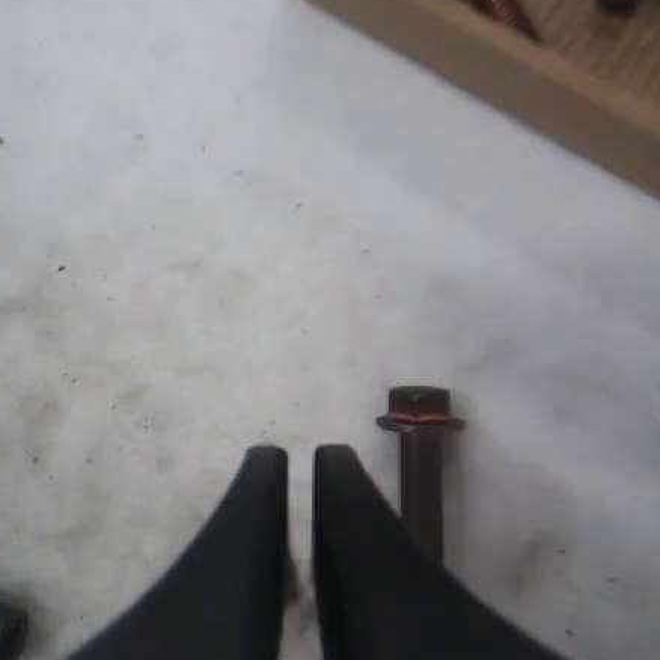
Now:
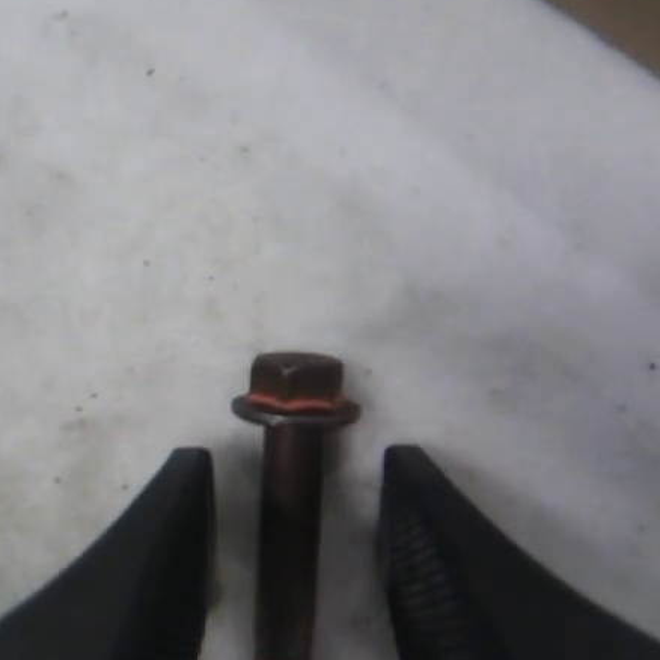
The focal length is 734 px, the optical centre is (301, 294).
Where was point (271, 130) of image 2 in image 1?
[384, 237]
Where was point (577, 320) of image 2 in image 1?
[604, 355]
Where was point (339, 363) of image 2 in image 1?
[446, 392]
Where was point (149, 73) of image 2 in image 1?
[298, 205]
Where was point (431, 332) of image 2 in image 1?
[504, 368]
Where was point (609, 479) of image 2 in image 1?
[635, 463]
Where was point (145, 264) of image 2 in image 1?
[302, 331]
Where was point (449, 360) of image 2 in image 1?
[518, 387]
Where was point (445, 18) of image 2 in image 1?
[497, 159]
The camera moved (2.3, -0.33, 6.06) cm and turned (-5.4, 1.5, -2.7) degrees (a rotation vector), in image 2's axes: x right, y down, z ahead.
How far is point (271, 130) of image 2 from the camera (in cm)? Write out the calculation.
In image 1: (384, 237)
Lens distortion: small
With the camera's turn undone = (384, 237) rotated by (5.4, -1.5, 2.7) degrees = (370, 171)
Parallax in x = 370 - 271 = 99 px
Pixels from centre = 370 - 301 = 69 px
Depth = (focal length × move right - pixels from centre × move ahead) / parallax = (734 × 2.3 - 69 × 6.06) / 99 = (1688.2 - 418.14) / 99 = 1270.06 / 99 = 12.8 cm
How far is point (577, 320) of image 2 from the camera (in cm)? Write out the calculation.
In image 1: (604, 355)
Lens distortion: small
With the camera's turn undone = (604, 355) rotated by (5.4, -1.5, 2.7) degrees = (579, 299)
Parallax in y = 299 - 320 = -21 px
Pixels from centre = 299 - 294 = 5 px
Depth = (focal length × move down - pixels from centre × move ahead) / parallax = (734 × (-0.33) - 5 × 6.06) / (-21) = (-242.22 - 30.3) / (-21) = -272.52 / (-21) = 13.0 cm
